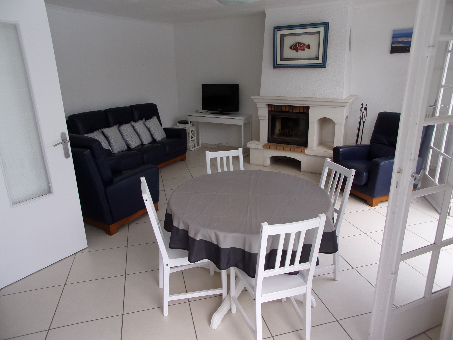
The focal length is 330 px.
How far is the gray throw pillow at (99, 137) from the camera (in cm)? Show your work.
Opposite edges: (85, 134), (111, 150)
True span ≈ 43.6 cm
Apparent span = sqrt((111 - 85)^2 + (150 - 134)^2) = 31 px
Distance = focal length * true span / apparent span = 330 * 43.6 / 31 = 464.1 cm
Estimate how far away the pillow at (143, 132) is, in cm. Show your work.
Opposite edges: (138, 121), (147, 143)
True span ≈ 40.7 cm
Apparent span = sqrt((147 - 138)^2 + (143 - 121)^2) = 24 px
Distance = focal length * true span / apparent span = 330 * 40.7 / 24 = 559.6 cm
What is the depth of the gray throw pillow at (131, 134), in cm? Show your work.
Opposite edges: (123, 124), (135, 147)
True span ≈ 40.7 cm
Apparent span = sqrt((135 - 123)^2 + (147 - 124)^2) = 26 px
Distance = focal length * true span / apparent span = 330 * 40.7 / 26 = 516.6 cm
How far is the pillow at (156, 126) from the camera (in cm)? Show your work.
Opposite edges: (149, 119), (160, 139)
True span ≈ 40.6 cm
Apparent span = sqrt((160 - 149)^2 + (139 - 119)^2) = 23 px
Distance = focal length * true span / apparent span = 330 * 40.6 / 23 = 582.5 cm
